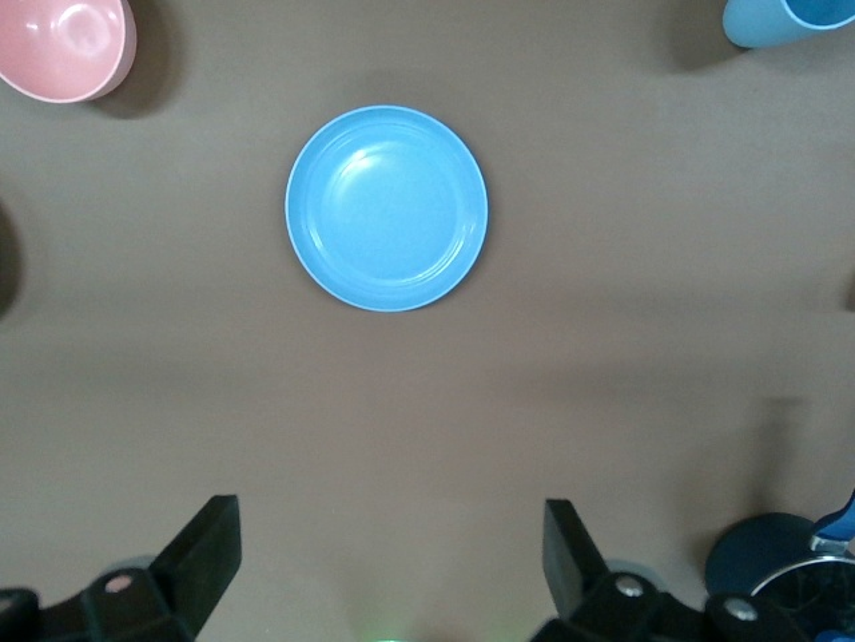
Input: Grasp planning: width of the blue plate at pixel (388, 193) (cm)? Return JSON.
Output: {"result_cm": 19.9}
